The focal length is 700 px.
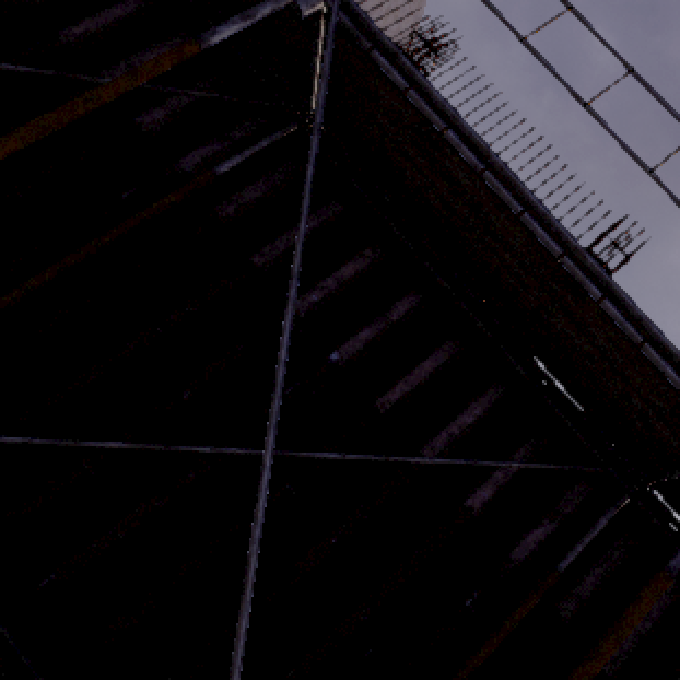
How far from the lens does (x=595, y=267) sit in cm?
404

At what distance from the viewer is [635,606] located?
11.4 feet

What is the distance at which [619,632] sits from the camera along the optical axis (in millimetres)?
3426

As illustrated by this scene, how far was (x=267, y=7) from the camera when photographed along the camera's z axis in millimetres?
4330

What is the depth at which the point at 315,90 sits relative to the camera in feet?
18.3

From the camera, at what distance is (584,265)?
4194mm

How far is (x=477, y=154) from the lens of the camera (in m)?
4.39

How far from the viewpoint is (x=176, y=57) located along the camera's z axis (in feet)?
13.6

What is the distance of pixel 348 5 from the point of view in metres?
4.42
